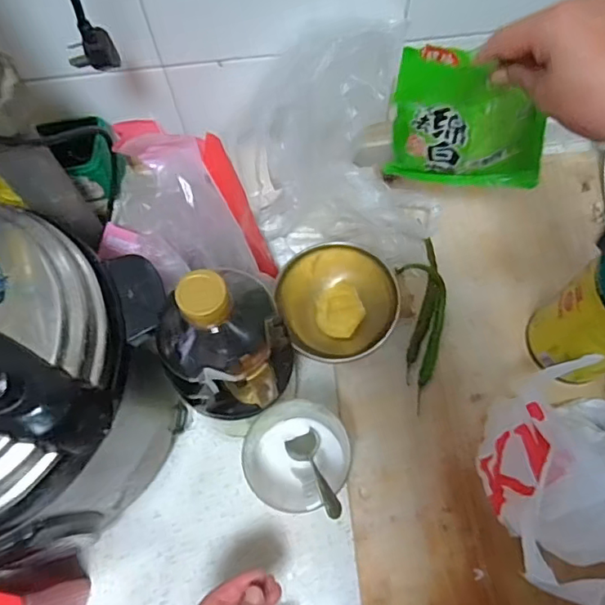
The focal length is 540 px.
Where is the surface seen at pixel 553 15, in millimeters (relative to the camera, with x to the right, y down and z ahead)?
(139, -159, 289)

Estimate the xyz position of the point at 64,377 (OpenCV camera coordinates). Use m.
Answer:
(-0.160, 0.050, 0.378)

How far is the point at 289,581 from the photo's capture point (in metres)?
0.562

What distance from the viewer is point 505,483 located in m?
0.494

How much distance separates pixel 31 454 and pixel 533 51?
0.400 metres

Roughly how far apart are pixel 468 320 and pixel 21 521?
1.570 ft

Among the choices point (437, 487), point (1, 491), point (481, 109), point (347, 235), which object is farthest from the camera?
point (347, 235)

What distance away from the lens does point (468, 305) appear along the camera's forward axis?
637mm

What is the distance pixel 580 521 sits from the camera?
0.431m

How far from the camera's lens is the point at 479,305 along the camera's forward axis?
637 millimetres

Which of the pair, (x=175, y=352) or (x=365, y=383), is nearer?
(x=175, y=352)

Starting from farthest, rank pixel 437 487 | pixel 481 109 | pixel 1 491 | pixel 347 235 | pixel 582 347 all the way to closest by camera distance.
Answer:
pixel 347 235 → pixel 437 487 → pixel 582 347 → pixel 481 109 → pixel 1 491

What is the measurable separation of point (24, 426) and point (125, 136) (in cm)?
28.3

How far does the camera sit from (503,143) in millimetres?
478

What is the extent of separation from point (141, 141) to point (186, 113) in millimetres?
125

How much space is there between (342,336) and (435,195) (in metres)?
0.224

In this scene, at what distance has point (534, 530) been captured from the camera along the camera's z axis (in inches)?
17.28

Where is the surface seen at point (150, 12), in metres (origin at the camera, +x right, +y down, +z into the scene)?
(-0.137, -0.264, 0.501)

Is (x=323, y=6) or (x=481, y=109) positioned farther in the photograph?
(x=323, y=6)

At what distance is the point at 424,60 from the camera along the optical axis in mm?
413

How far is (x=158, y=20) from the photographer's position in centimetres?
51.0

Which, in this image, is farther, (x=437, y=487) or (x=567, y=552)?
(x=437, y=487)

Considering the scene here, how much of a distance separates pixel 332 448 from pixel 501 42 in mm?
410
